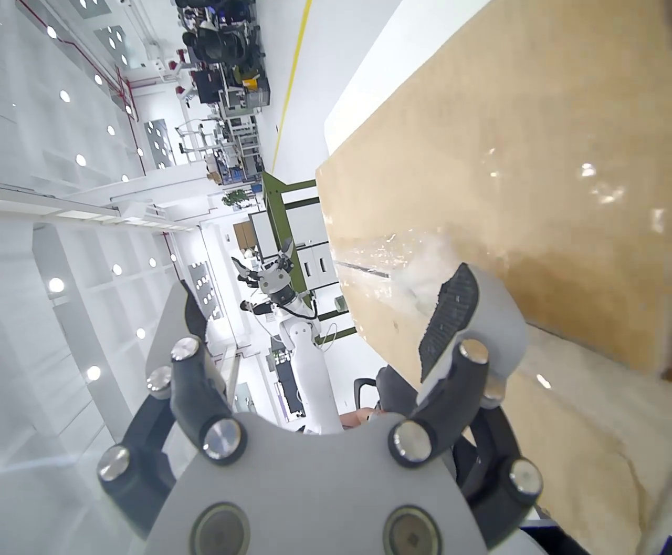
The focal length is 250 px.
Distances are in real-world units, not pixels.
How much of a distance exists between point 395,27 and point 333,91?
6.143 ft

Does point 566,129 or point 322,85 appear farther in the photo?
point 322,85

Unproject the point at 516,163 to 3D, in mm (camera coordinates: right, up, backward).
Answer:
(68, 37, -83)

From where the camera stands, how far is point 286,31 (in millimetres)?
2424

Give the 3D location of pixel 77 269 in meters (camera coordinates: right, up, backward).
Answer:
(-4.271, -0.021, -4.170)

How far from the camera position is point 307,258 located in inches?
82.32

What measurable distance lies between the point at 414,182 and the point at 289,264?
46.1 cm

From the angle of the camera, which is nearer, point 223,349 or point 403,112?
point 403,112

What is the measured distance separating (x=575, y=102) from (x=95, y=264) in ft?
20.585

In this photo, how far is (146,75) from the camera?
16.924 feet

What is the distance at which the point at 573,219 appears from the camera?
0.072m

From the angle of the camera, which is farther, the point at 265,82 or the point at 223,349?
the point at 223,349

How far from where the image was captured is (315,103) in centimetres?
226.6

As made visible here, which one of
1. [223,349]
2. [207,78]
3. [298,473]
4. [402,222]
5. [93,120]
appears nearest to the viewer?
[298,473]

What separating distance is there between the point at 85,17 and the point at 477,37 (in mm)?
7479

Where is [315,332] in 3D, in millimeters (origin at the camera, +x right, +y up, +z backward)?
(-22, -159, -616)

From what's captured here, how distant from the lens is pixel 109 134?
5112mm

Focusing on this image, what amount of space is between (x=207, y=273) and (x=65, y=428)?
4.006 m

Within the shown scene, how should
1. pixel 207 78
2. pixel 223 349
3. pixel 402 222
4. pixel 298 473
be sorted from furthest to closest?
pixel 223 349
pixel 207 78
pixel 402 222
pixel 298 473

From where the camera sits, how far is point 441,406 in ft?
0.208

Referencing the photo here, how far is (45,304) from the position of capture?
3.563 meters

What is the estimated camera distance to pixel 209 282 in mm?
6619

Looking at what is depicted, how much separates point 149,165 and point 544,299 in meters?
7.619
